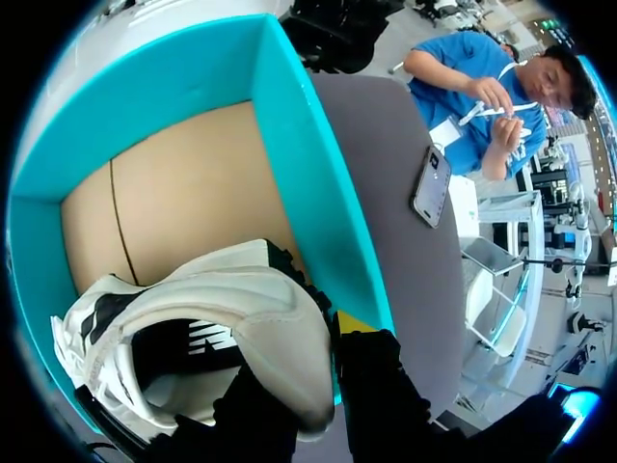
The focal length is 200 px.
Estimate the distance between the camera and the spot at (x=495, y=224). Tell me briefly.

About 1876 mm from the camera.

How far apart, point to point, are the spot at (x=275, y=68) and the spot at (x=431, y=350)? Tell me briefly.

Approximately 505 mm.

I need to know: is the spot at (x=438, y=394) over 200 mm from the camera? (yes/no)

Yes

